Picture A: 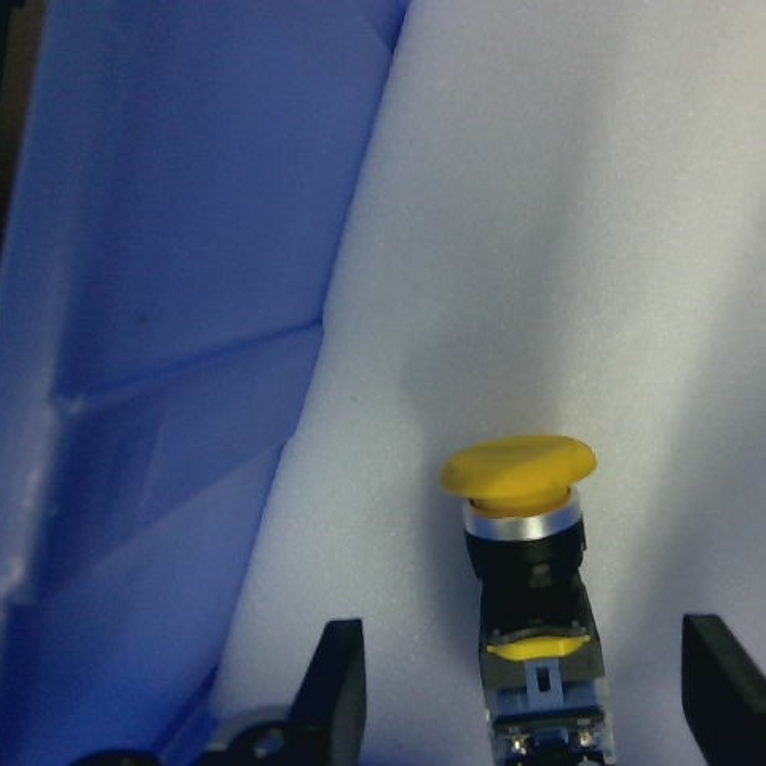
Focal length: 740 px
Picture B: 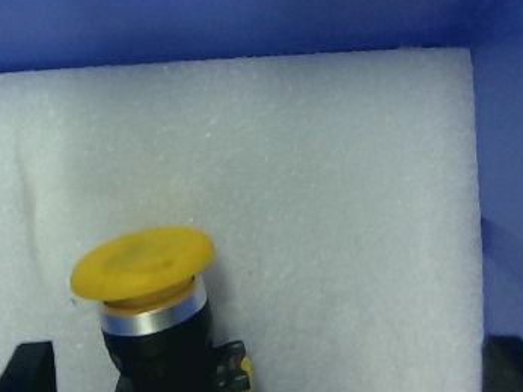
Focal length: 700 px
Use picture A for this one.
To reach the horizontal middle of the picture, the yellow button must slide left.
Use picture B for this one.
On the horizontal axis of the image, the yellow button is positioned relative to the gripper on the left.
